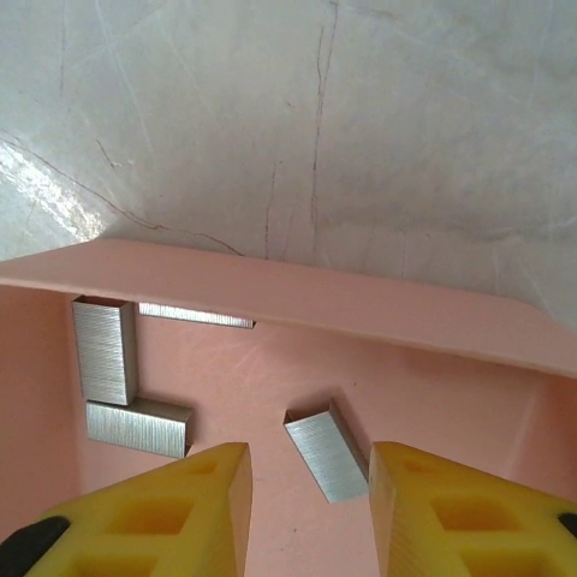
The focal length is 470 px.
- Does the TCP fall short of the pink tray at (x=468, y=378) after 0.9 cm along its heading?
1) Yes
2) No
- 1
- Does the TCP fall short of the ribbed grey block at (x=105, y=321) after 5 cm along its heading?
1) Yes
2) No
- 2
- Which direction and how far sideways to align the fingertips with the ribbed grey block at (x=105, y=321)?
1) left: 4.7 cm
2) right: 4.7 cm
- 1
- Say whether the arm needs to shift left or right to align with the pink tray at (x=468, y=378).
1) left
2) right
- 2
